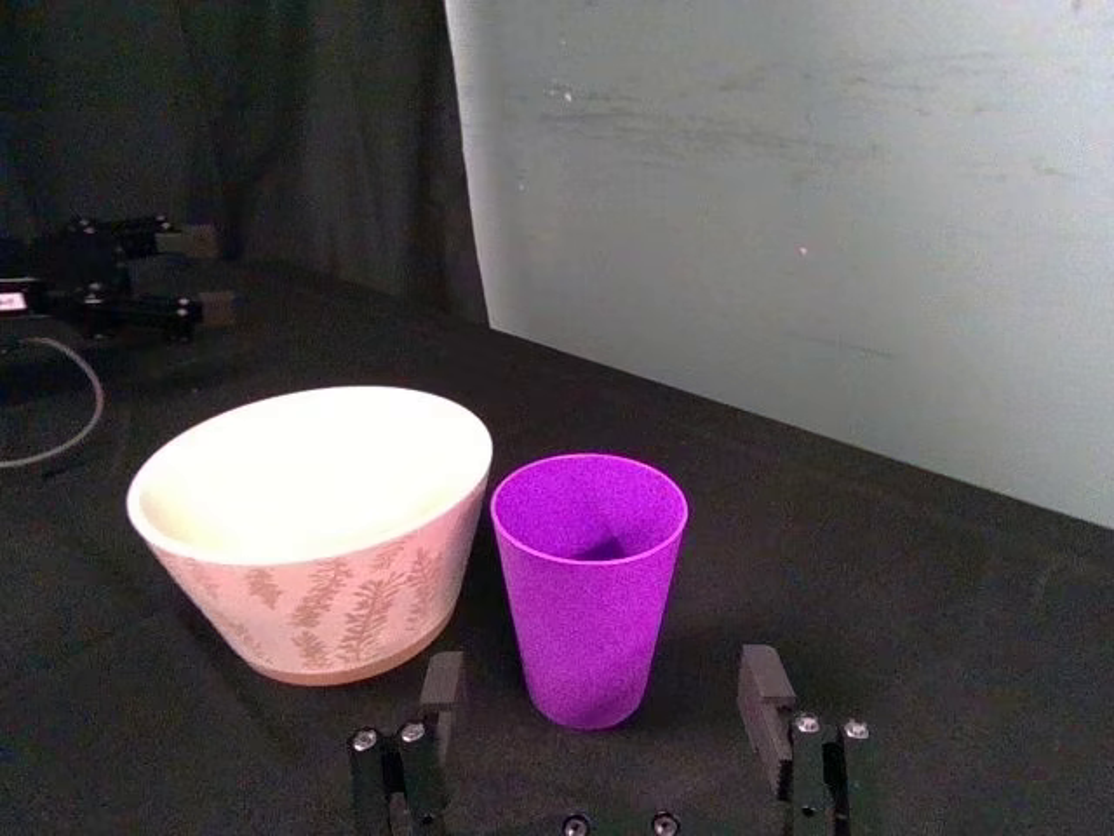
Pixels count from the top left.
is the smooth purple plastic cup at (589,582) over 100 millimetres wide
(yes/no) No
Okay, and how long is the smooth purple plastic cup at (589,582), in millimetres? 100
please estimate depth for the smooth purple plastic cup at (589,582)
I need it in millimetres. 205
